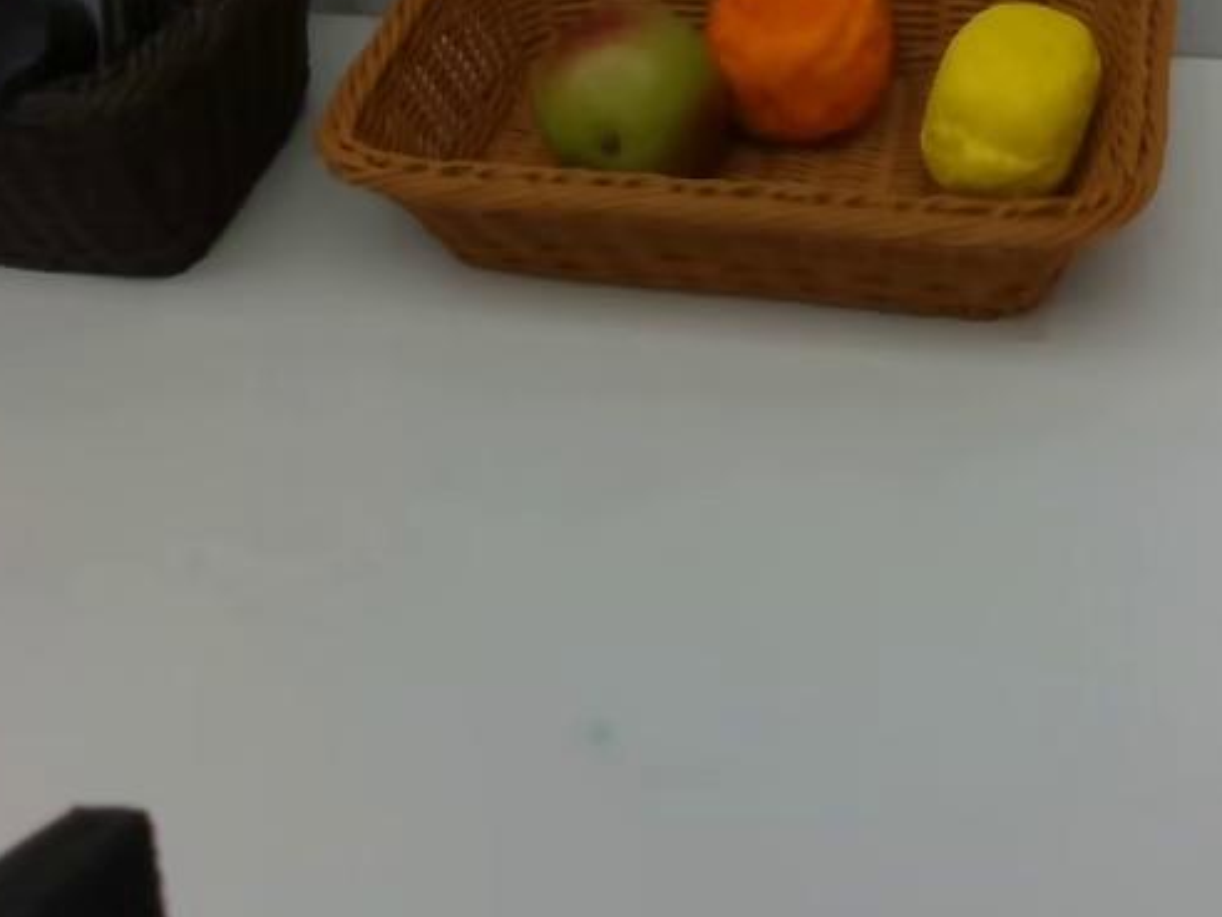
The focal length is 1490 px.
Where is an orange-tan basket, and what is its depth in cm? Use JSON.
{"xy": [746, 239], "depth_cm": 52.1}
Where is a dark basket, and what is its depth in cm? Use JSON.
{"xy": [100, 190], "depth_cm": 54.7}
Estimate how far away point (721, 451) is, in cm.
51.7
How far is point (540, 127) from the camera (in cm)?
57.6
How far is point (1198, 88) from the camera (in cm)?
63.5
